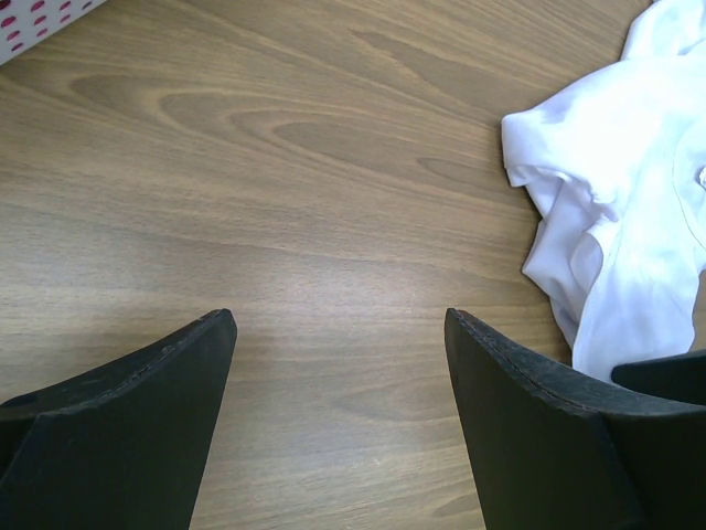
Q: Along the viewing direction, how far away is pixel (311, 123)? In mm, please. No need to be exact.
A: 241
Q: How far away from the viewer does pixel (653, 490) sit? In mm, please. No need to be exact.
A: 51
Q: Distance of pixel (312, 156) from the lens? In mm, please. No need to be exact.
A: 239
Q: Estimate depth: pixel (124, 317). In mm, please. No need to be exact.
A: 186
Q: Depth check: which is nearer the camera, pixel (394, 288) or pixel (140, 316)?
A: pixel (140, 316)
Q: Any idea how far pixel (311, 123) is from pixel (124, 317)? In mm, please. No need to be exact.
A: 139
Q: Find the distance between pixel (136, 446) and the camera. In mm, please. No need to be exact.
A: 84
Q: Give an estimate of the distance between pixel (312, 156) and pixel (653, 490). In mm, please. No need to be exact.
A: 217
